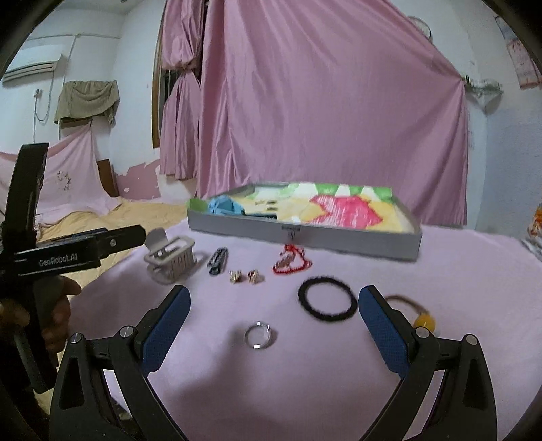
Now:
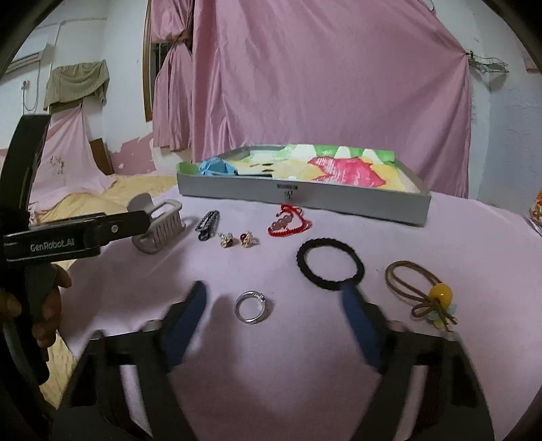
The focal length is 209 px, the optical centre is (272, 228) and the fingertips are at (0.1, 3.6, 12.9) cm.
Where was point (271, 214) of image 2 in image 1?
[276, 253]
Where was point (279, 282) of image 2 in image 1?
[282, 314]
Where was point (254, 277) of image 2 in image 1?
[261, 310]
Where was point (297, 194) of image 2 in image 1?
[299, 235]
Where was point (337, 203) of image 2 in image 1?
[336, 243]
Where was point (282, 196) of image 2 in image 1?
[285, 236]
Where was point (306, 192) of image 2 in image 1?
[307, 233]
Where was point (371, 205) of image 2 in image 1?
[367, 244]
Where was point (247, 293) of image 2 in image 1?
[254, 323]
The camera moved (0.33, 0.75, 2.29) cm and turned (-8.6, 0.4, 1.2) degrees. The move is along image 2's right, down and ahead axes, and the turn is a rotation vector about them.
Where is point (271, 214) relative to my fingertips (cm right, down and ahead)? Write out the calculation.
Match in image 1: (276, 253)
Lens distortion: small
With the camera's turn undone = (276, 253) rotated by (8.6, -0.4, -1.2) degrees = (275, 221)
Parallax in y = 221 - 214 = 7 px, too small to triangulate
Estimated depth ≈ 23.0 cm
Right of the camera = (x - centre x) · depth / focal length = (271 - 272) · 23.0 / 209 = -0.1 cm
Down from the camera = (y - centre y) · depth / focal length = (214 - 228) · 23.0 / 209 = -1.5 cm
Offset = (right, down, depth) - fingertips = (-0.1, -1.5, 23.0) - (0.1, 3.6, 12.9) = (-0.2, -5.1, 10.1) cm
Would the fingertips close on that exact spot? no
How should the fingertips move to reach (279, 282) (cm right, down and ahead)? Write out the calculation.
Match in image 1: (282, 314)
Lens distortion: small
With the camera's turn undone = (282, 314) rotated by (8.6, -0.4, -1.2) degrees = (281, 279)
Parallax in y = 279 - 282 = -3 px, too small to triangulate
Estimated depth ≈ 14.5 cm
Right of the camera = (x - centre x) · depth / focal length = (279 - 272) · 14.5 / 209 = 0.5 cm
Down from the camera = (y - centre y) · depth / focal length = (282 - 228) · 14.5 / 209 = 3.7 cm
Offset = (right, down, depth) - fingertips = (0.5, 3.7, 14.5) - (0.1, 3.6, 12.9) = (0.4, 0.1, 1.6) cm
Would the fingertips close on that exact spot? maybe
